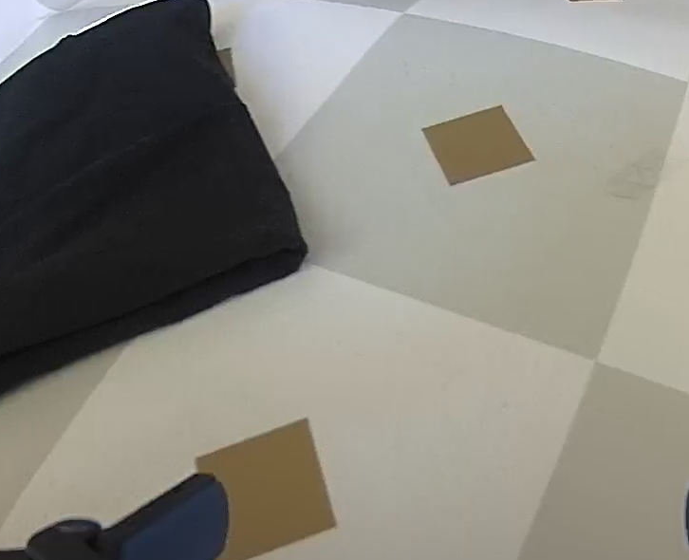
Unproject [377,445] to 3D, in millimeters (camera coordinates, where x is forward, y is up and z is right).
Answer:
(240, -57, 11)

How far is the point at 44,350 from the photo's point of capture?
0.27 meters

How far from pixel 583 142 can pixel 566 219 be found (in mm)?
53

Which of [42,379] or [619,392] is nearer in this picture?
[619,392]

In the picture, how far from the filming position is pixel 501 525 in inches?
8.46

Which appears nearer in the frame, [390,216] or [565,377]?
[565,377]

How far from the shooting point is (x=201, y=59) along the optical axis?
36.4 centimetres

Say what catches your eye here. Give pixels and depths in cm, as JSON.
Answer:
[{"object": "table", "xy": [632, 327], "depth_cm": 25.5}]

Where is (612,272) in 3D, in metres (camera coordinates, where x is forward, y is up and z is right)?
(0.273, 0.003, 0.108)

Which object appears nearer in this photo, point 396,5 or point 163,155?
point 163,155

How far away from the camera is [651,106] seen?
1.097ft

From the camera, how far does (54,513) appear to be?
0.24 meters

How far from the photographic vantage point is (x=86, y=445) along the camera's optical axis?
255 millimetres

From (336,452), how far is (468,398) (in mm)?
51

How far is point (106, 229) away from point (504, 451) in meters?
0.19

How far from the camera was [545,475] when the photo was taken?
22.4cm

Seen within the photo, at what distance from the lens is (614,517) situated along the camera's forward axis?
0.21 meters

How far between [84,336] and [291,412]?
0.10 m
